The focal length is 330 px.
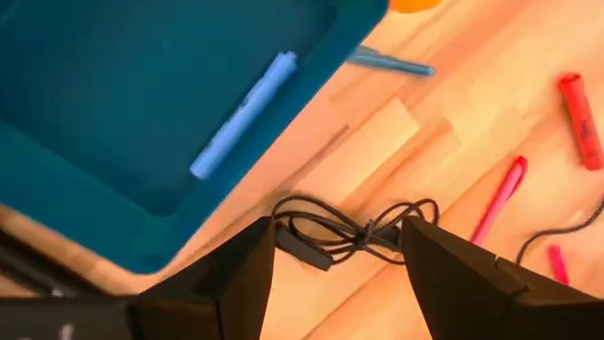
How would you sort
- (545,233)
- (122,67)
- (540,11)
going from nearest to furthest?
(122,67) < (540,11) < (545,233)

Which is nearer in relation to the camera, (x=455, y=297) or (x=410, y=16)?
(x=455, y=297)

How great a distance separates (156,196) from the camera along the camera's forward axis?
279 mm

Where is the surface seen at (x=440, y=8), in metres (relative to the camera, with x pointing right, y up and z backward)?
(0.120, 0.140, -0.282)

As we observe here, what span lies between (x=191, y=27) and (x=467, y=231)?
336 millimetres

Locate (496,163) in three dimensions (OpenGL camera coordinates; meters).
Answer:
(0.206, 0.007, -0.341)

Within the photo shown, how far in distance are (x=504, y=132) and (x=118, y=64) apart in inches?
14.02

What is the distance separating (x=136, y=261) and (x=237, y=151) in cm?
10.4

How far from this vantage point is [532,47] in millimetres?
310

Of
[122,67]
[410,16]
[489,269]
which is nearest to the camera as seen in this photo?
[489,269]

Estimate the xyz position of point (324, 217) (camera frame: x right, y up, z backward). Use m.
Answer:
(0.022, -0.045, -0.314)

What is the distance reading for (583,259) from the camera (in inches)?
16.13

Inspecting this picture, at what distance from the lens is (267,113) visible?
258 millimetres

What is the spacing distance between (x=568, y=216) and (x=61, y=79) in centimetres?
53.0

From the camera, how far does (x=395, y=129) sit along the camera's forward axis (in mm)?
307

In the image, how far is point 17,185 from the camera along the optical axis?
21.1 cm

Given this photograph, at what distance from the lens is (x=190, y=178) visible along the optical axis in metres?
0.280

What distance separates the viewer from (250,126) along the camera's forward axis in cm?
26.8

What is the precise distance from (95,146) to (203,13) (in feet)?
0.433

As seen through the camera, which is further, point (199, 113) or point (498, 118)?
point (498, 118)

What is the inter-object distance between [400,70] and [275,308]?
0.261 metres

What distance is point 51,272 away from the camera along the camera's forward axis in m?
0.265
